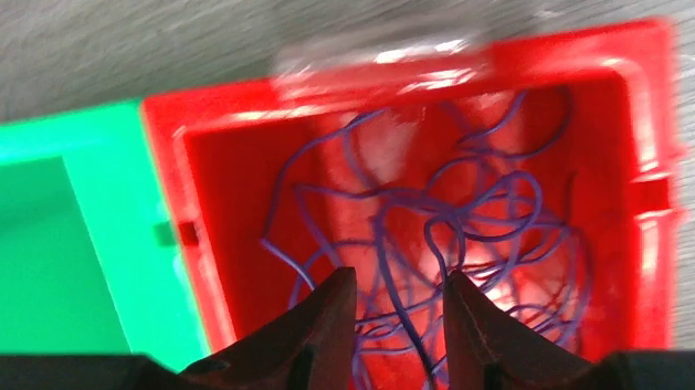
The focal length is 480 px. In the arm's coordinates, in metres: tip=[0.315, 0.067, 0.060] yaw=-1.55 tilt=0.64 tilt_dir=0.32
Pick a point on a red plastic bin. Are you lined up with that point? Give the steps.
Red plastic bin: at (618, 56)
Where the gripper would land if lowered vertically: (422, 239)
Error right in the image: about 0.052 m
Error up in the image: about 0.064 m
Image right, in the arm's axes = (cos(yaw), sin(yaw)) = (cos(-1.55), sin(-1.55)) = (0.021, -1.000)
Image up, in the arm's axes = (-sin(yaw), cos(yaw)) = (1.000, 0.021)
Move = error right * image right + error up * image up = 0.052 * (0.021, -1.000) + 0.064 * (1.000, 0.021) = (0.065, -0.051) m
Goal = tip + move = (0.315, 0.067) + (0.065, -0.051) = (0.380, 0.016) m
Distance to move = sqrt(0.065^2 + (-0.051)^2) = 0.083 m
Lined up (within 0.02 m)? 0.083 >= 0.02, so no
